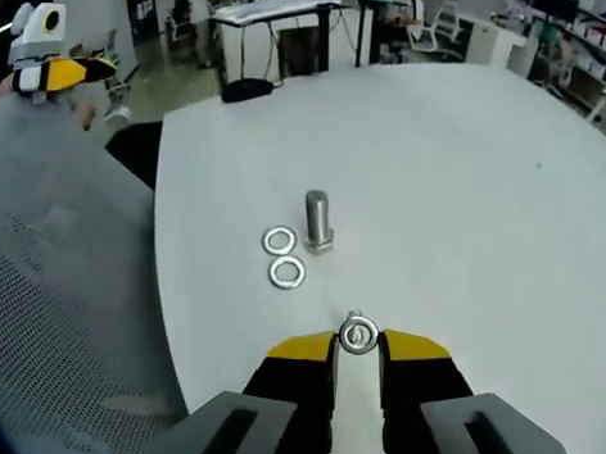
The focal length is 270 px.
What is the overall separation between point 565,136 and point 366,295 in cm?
66.2

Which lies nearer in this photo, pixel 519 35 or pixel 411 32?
pixel 411 32

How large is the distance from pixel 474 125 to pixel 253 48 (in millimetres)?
2130

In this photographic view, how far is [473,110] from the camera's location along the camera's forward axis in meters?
0.450

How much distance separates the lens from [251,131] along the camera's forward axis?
427 mm

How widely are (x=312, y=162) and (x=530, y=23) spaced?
204.78 inches

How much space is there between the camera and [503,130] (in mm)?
405

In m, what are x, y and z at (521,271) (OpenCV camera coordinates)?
(0.237, 0.053, 0.225)

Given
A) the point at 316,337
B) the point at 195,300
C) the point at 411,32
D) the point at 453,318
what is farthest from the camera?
the point at 411,32

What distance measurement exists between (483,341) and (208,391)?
0.802 ft

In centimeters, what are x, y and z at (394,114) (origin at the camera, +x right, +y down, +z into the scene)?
(15.9, -20.1, 43.5)

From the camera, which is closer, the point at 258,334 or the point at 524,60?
the point at 258,334

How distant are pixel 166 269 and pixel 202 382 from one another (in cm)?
12.8

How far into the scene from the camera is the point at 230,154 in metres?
0.388

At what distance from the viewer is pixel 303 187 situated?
1.079ft

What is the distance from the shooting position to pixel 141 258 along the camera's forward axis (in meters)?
0.299

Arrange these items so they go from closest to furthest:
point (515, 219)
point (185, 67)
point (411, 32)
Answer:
point (515, 219) → point (411, 32) → point (185, 67)

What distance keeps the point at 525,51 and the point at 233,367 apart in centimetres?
433.4

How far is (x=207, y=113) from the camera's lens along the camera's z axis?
49.2cm

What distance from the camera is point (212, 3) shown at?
2928mm

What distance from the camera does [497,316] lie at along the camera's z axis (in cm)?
20.1

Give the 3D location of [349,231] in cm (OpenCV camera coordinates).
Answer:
(4.9, 0.5, 28.2)

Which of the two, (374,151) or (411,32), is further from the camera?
(411,32)
